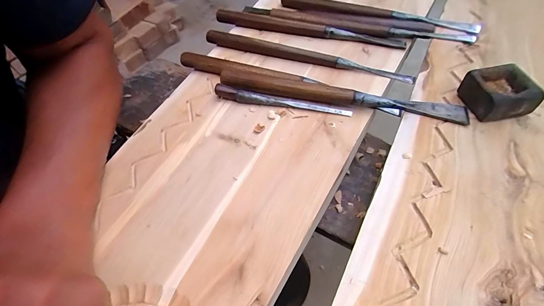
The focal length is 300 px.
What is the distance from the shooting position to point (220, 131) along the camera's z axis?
300mm

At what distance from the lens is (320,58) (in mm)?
356

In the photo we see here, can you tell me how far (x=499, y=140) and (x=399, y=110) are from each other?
3.46 inches

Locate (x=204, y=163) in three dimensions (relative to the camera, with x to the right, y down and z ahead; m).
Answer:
(-0.063, 0.009, 0.278)

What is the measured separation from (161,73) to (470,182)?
43.9cm

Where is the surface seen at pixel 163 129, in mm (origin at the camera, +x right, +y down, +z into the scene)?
(-112, -24, 306)

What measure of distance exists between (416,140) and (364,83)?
111 mm

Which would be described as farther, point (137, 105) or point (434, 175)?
point (137, 105)

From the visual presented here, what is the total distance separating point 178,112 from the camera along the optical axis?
326 millimetres

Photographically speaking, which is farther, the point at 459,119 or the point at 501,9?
the point at 501,9

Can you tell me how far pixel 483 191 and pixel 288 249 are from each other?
0.162 meters

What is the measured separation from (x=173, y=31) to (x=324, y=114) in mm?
1377

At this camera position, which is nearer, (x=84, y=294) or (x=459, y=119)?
(x=84, y=294)

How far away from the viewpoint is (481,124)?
276 mm

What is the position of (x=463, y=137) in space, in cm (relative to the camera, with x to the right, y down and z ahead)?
(17.5, -1.4, 27.0)

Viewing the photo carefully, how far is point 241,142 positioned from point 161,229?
0.349 feet

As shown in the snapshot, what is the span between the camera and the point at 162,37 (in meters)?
1.350

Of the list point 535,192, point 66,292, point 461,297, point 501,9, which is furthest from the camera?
point 501,9

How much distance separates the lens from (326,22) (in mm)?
396

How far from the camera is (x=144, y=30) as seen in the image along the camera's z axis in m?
1.366

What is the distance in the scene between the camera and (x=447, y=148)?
0.265 m

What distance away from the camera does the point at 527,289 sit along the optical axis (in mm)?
193

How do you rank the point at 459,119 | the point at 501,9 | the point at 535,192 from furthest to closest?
the point at 501,9 > the point at 459,119 > the point at 535,192
